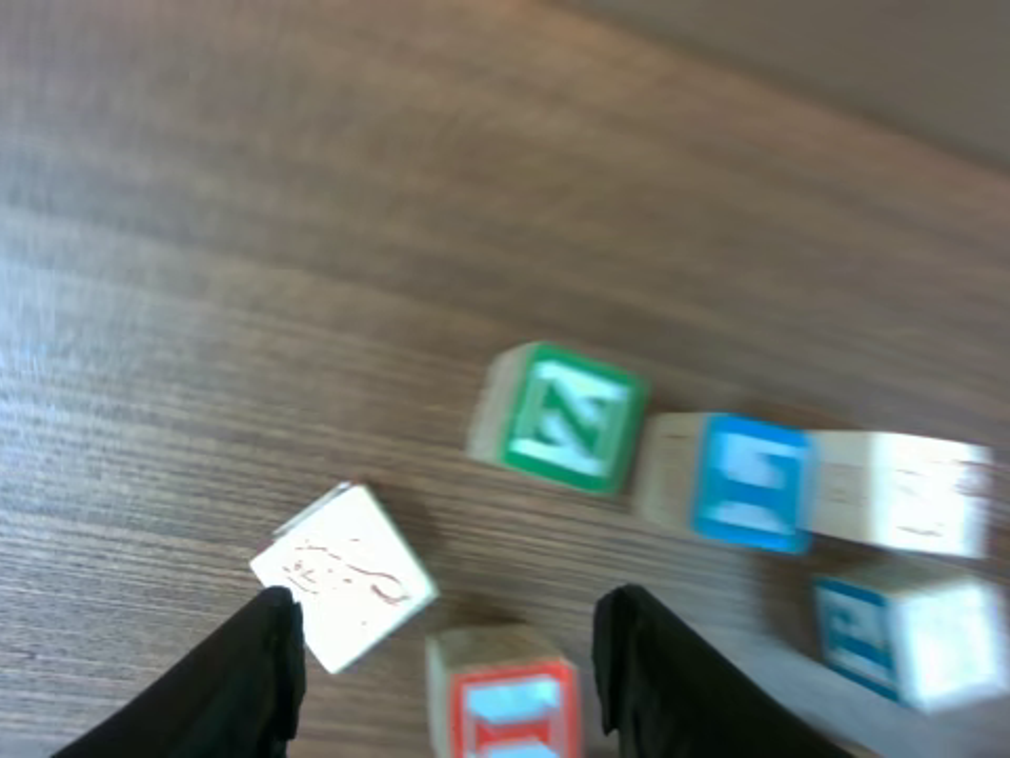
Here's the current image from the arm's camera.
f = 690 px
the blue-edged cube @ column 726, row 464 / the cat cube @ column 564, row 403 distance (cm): 4.4
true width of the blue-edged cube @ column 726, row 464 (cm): 3.0
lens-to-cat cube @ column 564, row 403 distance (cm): 16.3
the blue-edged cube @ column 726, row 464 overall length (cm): 4.4
